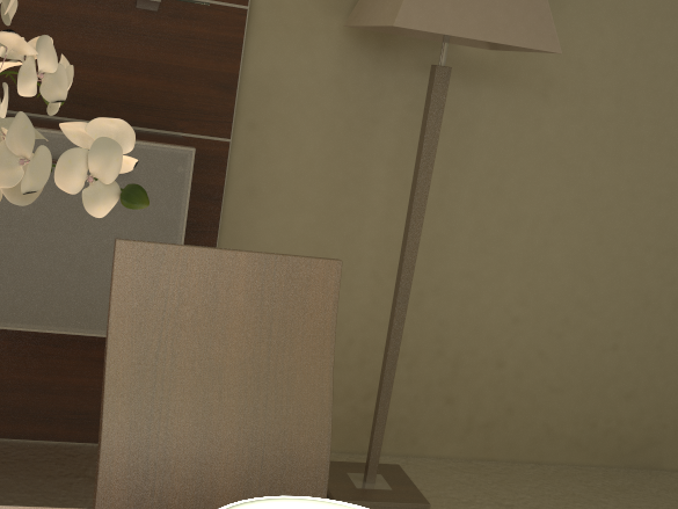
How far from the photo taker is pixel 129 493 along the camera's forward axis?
4.86ft

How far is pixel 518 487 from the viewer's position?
11.7 feet

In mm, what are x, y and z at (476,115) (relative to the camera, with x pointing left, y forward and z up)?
(-459, 3478, 463)

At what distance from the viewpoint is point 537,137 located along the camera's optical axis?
11.7 ft

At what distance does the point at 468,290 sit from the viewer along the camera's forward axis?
3607 millimetres

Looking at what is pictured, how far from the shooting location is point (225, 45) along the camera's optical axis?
10.4ft

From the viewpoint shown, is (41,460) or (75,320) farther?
(41,460)

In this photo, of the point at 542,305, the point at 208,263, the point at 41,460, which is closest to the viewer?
the point at 208,263

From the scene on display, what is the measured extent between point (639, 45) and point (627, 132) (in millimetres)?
294

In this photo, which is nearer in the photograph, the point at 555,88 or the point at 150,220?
the point at 150,220

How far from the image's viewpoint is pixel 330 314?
63.4 inches

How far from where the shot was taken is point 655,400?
3.91 meters

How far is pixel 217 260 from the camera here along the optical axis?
1548mm

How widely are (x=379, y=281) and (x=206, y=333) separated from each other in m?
2.00

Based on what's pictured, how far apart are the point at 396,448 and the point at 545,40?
60.5 inches

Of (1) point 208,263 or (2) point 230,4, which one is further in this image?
(2) point 230,4

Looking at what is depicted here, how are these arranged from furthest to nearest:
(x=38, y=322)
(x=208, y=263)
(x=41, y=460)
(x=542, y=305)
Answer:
(x=542, y=305) → (x=41, y=460) → (x=38, y=322) → (x=208, y=263)

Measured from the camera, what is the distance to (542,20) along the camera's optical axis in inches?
114

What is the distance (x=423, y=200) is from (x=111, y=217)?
3.07ft

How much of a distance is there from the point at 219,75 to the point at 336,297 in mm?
1727

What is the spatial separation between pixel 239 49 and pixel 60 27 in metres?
0.54

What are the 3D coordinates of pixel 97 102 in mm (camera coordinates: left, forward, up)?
(731, 3103, 460)

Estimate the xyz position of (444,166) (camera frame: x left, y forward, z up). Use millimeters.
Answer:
(-353, 3486, 295)
